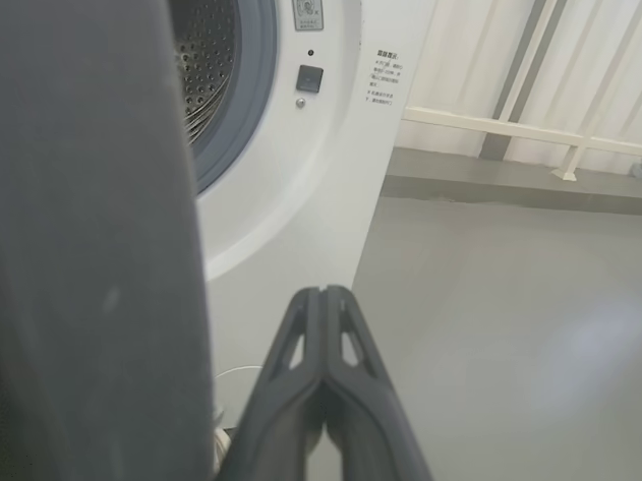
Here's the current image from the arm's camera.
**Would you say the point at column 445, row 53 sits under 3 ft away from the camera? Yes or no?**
no

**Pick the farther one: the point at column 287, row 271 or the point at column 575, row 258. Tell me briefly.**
It's the point at column 575, row 258.

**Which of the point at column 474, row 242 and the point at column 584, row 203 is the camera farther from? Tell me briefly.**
The point at column 584, row 203 is further.

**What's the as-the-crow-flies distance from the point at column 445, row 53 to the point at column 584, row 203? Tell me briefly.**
Looks like 2.4 ft.

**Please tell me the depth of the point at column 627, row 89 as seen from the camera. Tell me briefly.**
I'd say 5.2 ft.

